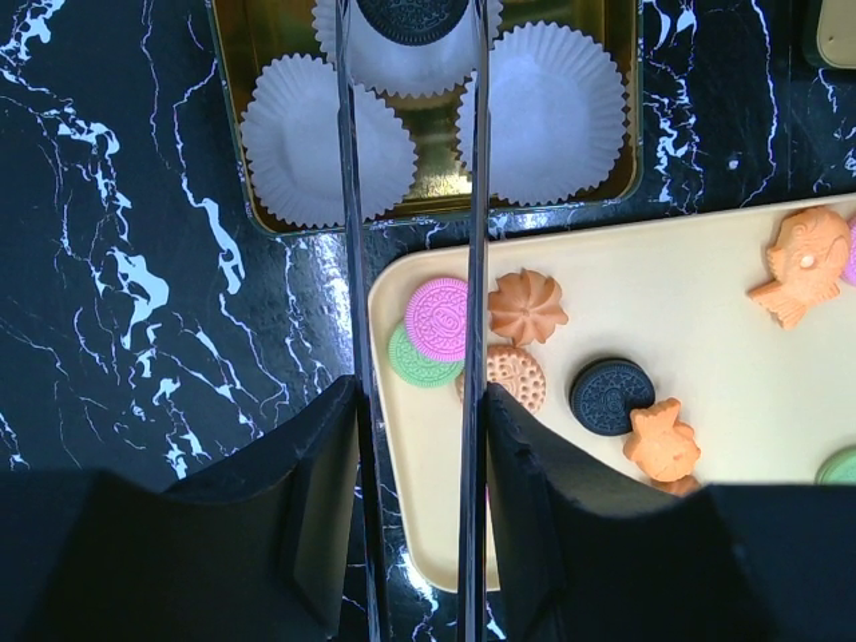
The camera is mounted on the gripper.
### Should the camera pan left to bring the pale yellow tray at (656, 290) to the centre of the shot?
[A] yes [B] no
[B]

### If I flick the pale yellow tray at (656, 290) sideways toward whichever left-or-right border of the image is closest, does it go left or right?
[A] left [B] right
[B]

